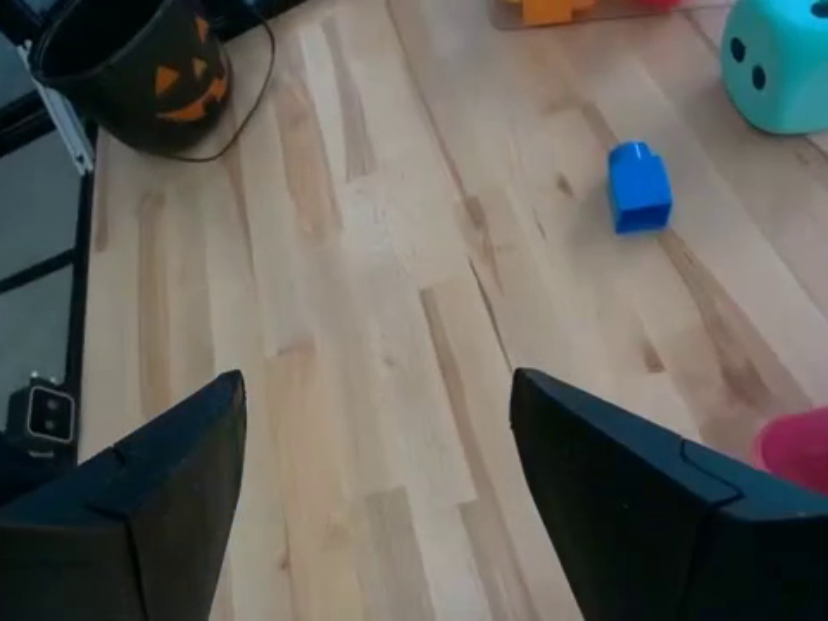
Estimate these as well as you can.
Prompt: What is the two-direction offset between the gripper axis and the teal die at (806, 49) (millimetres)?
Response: 256 mm right / 81 mm up.

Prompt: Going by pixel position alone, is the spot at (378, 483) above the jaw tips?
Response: No.

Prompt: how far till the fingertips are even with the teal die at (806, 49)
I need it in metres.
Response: About 0.252 m.

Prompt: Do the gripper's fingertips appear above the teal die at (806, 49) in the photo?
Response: No.

